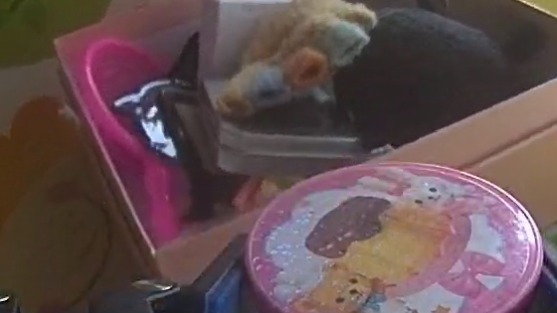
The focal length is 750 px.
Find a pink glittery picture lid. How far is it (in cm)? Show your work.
Position in the image: (373, 265)
Endpoints: (247, 258), (538, 274)
Size in the image = √((538 − 247)² + (274 − 258)²) = 291 px
Actual size ≈ 5.0 cm
Distance from the camera = focal length × actual size / size in the image = 750 × 5.0 / 291 = 12.9 cm
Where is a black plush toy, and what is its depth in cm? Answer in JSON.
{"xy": [423, 73], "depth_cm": 30.9}
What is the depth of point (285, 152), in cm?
28.9
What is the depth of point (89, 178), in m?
0.360
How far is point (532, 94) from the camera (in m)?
0.267
